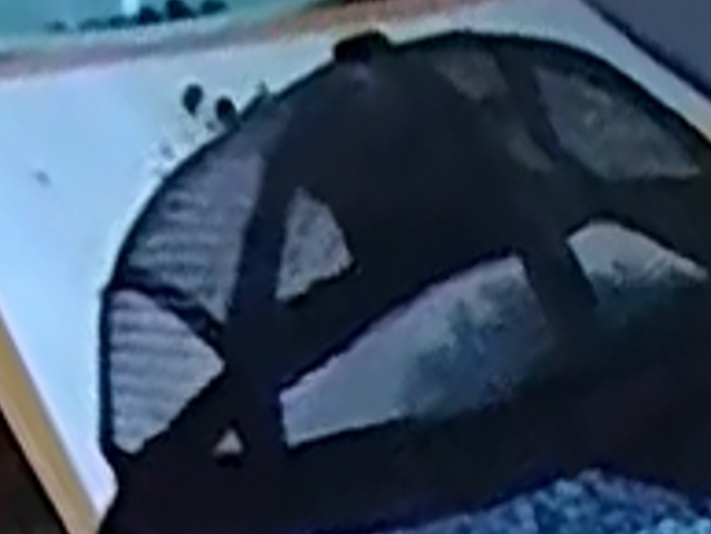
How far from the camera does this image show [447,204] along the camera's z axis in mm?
658

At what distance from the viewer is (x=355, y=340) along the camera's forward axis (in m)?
0.649

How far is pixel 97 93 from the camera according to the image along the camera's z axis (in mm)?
957

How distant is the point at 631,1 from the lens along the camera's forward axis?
0.908 metres

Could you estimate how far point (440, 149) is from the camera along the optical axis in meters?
0.639

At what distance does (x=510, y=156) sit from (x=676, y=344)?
123 millimetres

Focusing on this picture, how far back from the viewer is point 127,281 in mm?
598

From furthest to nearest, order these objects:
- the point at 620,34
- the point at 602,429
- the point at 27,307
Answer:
1. the point at 27,307
2. the point at 620,34
3. the point at 602,429

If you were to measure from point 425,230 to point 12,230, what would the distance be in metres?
0.362

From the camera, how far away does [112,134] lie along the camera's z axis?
0.968 metres

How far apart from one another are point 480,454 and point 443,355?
106mm

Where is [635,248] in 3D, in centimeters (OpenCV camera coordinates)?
(9.5, -0.6, 70.3)

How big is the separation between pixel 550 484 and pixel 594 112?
11.4cm

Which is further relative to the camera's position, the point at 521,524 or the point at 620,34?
the point at 620,34

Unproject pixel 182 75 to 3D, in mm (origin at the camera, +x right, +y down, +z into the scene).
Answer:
(-77, -86, 950)

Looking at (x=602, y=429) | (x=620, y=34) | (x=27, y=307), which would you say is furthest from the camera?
(x=27, y=307)

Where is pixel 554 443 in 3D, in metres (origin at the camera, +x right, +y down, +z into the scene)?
(0.054, 0.048, 0.566)

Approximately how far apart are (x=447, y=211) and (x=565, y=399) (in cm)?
11.7

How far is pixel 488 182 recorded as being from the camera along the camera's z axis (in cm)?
66.4

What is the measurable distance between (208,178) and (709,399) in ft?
0.502

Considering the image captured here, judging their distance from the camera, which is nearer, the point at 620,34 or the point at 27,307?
the point at 620,34

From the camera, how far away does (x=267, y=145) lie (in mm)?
579
